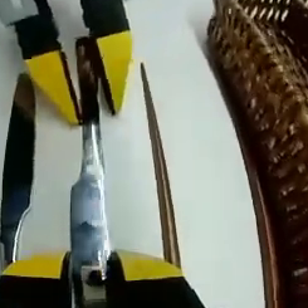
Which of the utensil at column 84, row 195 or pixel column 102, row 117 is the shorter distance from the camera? The utensil at column 84, row 195
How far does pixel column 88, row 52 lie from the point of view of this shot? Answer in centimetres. 18.3 centimetres
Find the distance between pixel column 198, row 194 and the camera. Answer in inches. 5.5 inches
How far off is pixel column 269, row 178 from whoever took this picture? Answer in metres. 0.143 metres
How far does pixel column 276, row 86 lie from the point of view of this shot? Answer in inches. 5.0 inches
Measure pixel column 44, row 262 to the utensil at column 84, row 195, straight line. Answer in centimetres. 4.7 centimetres
